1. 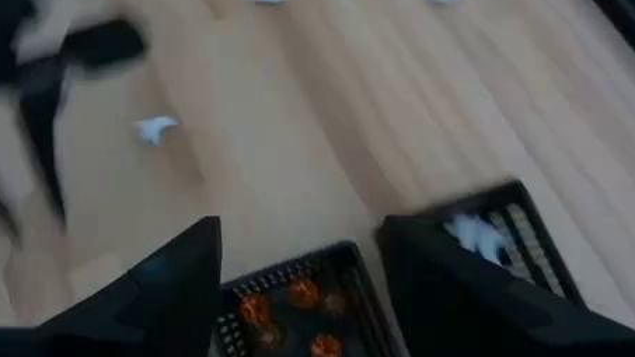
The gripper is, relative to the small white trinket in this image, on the right.
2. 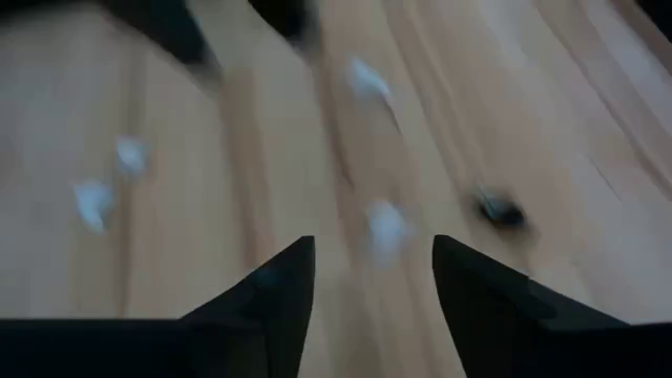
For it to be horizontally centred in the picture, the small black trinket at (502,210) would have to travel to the left.
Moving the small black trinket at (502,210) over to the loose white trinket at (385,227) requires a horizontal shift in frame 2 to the left.
